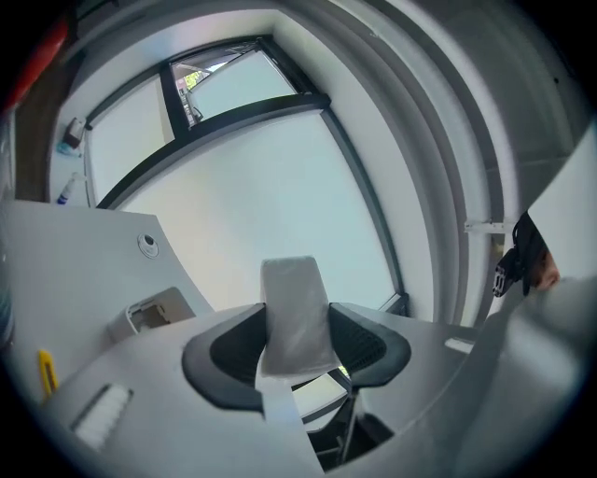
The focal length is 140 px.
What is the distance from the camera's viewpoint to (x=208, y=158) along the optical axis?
23.45 inches

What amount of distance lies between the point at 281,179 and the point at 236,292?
0.659 metres

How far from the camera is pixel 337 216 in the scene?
0.857 meters

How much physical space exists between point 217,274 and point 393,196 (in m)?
1.089

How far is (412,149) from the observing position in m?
0.584

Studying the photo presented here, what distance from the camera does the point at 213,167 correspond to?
60.9 cm

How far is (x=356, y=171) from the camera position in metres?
0.842

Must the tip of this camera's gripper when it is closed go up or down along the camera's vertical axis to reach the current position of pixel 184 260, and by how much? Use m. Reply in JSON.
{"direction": "down", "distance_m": 0.067}

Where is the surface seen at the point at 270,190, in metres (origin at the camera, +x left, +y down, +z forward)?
(0.152, -0.246, 0.713)

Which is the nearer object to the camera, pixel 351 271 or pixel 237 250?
pixel 237 250

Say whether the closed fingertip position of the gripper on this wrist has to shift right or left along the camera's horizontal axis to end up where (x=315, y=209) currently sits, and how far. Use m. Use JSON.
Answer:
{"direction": "right", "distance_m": 0.090}

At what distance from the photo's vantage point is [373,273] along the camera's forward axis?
1006mm

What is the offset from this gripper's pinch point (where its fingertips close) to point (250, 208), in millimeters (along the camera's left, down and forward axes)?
(255, -201, 579)

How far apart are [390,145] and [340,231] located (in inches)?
22.37

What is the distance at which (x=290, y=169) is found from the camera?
29.14 inches

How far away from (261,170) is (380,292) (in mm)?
1263

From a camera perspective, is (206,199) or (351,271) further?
(351,271)

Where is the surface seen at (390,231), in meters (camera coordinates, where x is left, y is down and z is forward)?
(-0.656, -0.046, 0.905)

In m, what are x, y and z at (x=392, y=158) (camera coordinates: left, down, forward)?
(-0.499, -0.424, 0.613)

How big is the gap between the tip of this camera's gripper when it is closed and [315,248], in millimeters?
721

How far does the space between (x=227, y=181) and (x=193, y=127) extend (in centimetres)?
32.7

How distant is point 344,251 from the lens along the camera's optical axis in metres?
0.894

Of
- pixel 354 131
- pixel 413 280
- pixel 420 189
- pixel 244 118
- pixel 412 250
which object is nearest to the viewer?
pixel 244 118

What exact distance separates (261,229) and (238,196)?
206mm

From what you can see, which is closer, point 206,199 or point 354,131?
point 206,199

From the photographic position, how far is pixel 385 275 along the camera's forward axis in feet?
3.473

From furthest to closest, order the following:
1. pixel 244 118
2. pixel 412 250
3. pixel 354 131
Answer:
pixel 412 250 > pixel 354 131 > pixel 244 118
